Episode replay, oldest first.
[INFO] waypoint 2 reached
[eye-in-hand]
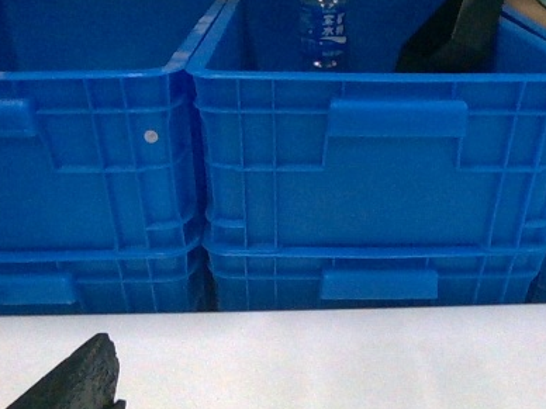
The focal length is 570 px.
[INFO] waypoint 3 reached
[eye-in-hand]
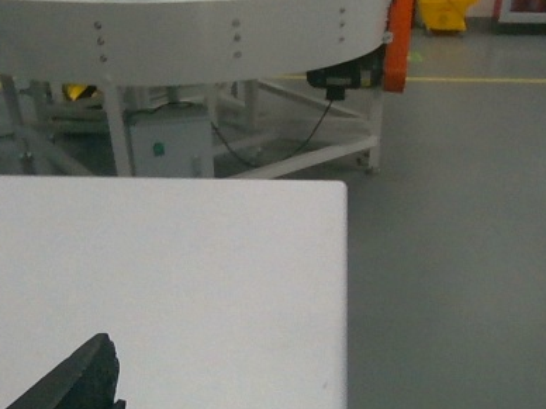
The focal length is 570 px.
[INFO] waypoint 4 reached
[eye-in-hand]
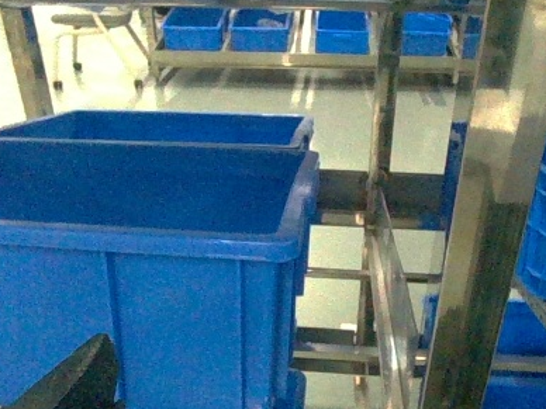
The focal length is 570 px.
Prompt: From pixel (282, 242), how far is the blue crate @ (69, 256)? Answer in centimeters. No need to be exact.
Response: 16cm

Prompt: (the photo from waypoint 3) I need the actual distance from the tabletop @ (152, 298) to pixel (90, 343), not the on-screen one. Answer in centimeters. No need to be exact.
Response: 47cm

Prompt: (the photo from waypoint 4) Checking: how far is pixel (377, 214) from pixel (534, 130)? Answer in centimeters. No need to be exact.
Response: 76cm

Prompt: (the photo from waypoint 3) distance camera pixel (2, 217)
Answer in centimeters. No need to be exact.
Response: 71cm

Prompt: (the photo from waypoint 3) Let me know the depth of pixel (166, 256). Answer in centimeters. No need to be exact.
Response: 62cm

